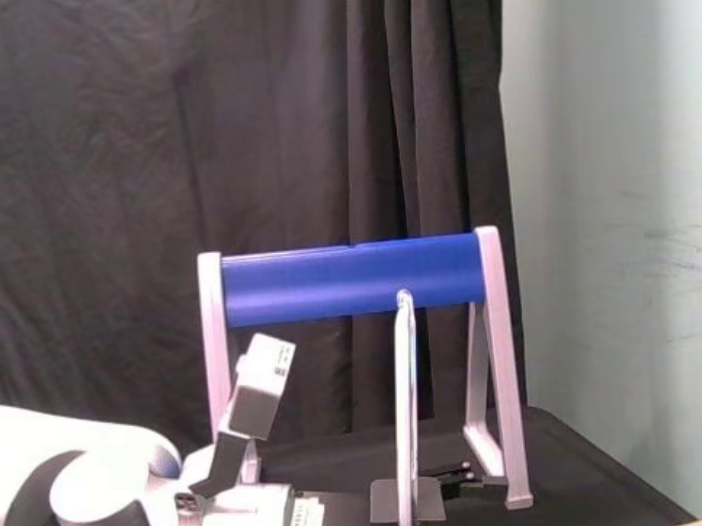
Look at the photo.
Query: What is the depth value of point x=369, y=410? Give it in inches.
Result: 43.9
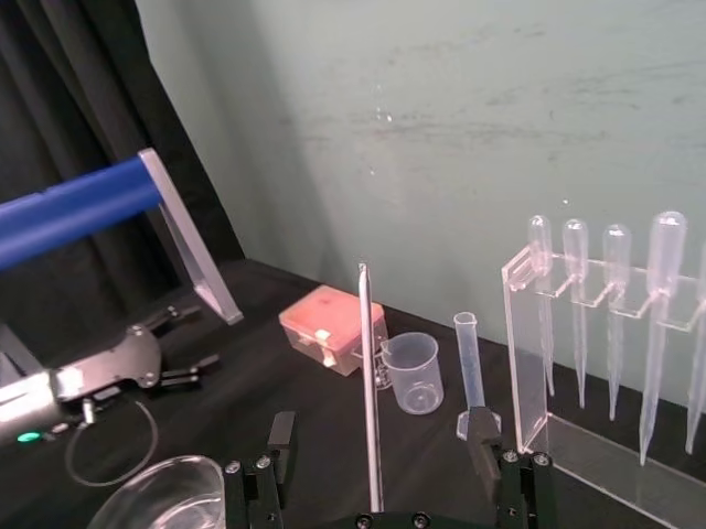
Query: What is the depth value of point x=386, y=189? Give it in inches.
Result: 36.0
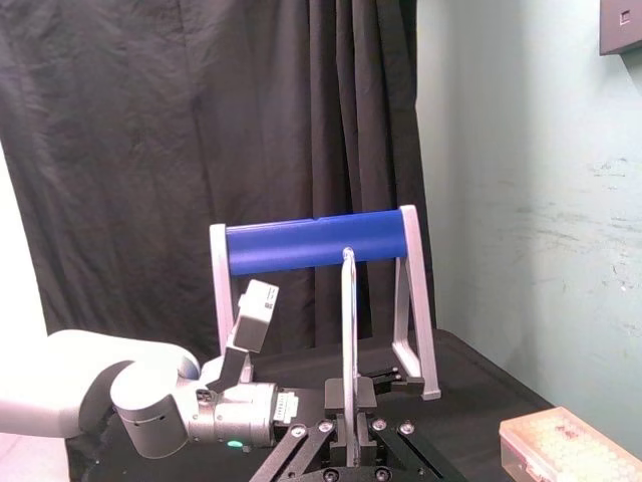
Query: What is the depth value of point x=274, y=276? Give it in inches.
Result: 46.8
